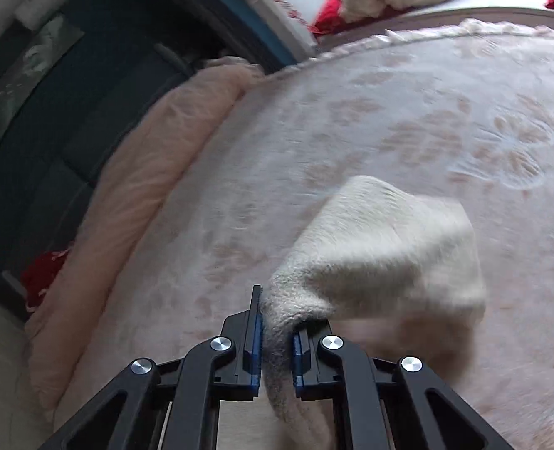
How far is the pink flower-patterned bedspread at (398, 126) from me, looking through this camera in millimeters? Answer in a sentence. The camera is 264 millimeters from the pink flower-patterned bedspread at (398, 126).
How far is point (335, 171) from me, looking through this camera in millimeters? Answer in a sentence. The camera is 292 millimeters from point (335, 171).
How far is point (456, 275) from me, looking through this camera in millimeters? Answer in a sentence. The camera is 96 millimeters from point (456, 275).
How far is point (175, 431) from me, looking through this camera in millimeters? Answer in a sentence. The camera is 40 millimeters from point (175, 431).
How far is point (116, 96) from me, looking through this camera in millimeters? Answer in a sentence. The camera is 1243 millimeters from point (116, 96).
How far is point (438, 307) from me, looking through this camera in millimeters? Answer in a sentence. The camera is 92 millimeters from point (438, 307).
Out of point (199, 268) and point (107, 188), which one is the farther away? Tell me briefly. Farther: point (107, 188)
